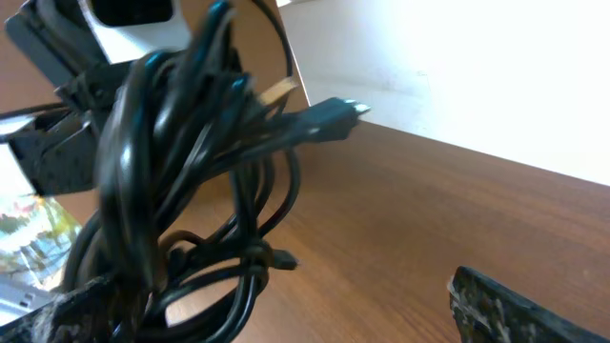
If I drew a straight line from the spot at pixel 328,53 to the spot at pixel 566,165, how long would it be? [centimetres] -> 64.7 cm
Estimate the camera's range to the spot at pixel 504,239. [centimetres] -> 49.7 cm
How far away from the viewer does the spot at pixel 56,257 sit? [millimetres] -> 2303 mm
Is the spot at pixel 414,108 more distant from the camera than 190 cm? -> No
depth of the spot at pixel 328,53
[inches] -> 36.6 in
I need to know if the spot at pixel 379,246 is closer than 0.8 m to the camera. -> Yes
